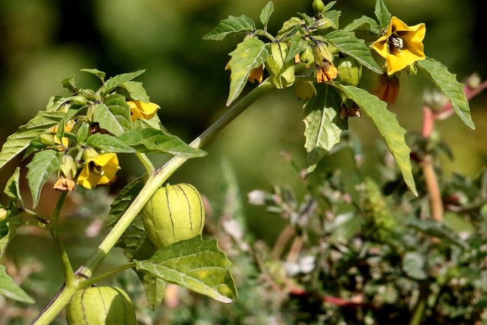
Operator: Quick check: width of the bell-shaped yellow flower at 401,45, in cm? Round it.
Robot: 2
